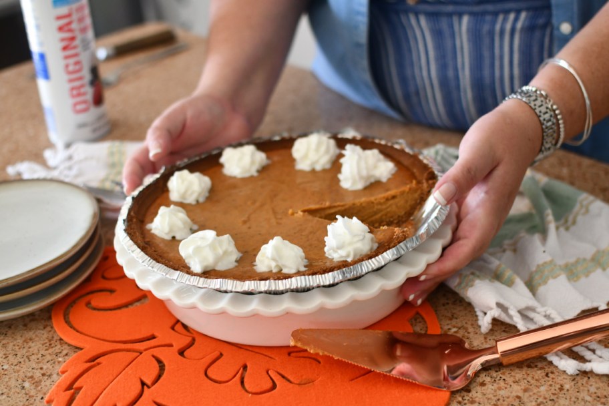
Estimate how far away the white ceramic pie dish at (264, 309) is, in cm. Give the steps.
Endpoints: (113, 247), (451, 241)
True size ≈ 21.8 cm
Size in pixels = √((451 - 113)² + (247 - 241)²) = 338 px
Focal length ≈ 1140 px
Depth = focal length · true size / size in pixels = 1140 · 21.8 / 338 = 73.5 cm
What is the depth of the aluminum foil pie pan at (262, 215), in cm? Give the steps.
Endpoints: (117, 221), (449, 209)
True size ≈ 21.1 cm
Size in pixels = √((449 - 117)² + (221 - 209)²) = 332 px
Depth = focal length · true size / size in pixels = 1140 · 21.1 / 332 = 72.5 cm
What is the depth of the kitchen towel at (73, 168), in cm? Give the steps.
Endpoints: (6, 167), (123, 166)
True size ≈ 10.1 cm
Size in pixels = √((123 - 6)² + (167 - 166)²) = 117 px
Depth = focal length · true size / size in pixels = 1140 · 10.1 / 117 = 98.4 cm
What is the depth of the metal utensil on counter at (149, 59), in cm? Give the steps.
Endpoints: (101, 82), (183, 42)
True size ≈ 10.4 cm
Size in pixels = √((183 - 101)² + (82 - 42)²) = 91 px
Depth = focal length · true size / size in pixels = 1140 · 10.4 / 91 = 130.3 cm
